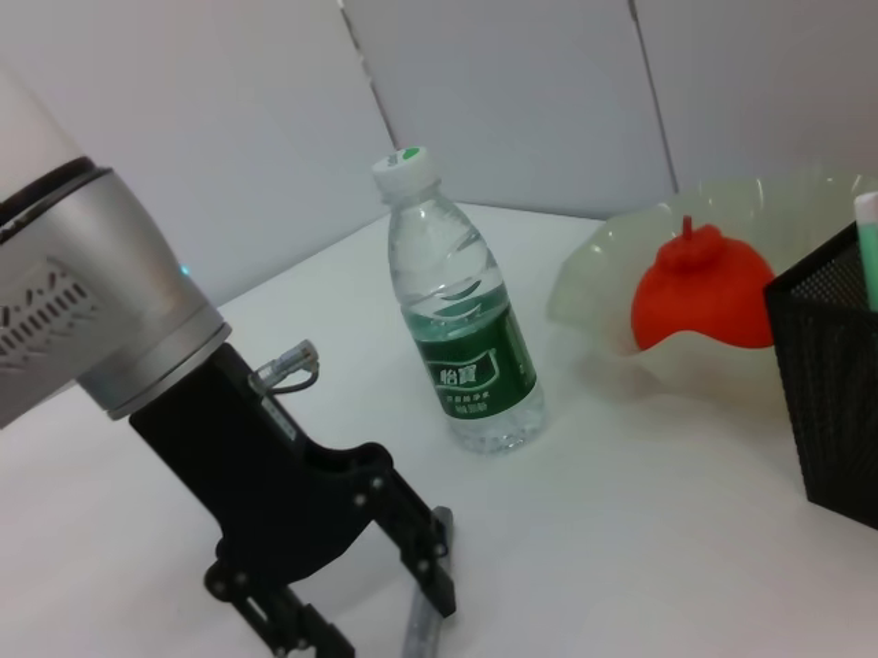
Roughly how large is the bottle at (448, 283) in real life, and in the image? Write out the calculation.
Actual span ≈ 17.9 cm
Endpoints: (401, 150), (507, 450)
Apparent span = √((507 − 401)² + (450 − 150)²) = 318 px
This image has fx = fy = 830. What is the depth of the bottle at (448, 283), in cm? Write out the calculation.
Depth = focal length × actual span ÷ apparent span = 830 × 17.9 ÷ 318 = 46.7 cm
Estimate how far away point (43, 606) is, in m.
0.504
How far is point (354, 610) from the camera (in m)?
0.408
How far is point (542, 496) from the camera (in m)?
0.435
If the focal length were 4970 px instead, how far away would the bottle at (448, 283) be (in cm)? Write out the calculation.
Depth = focal length × actual span ÷ apparent span = 4970 × 17.9 ÷ 318 = 279.8 cm
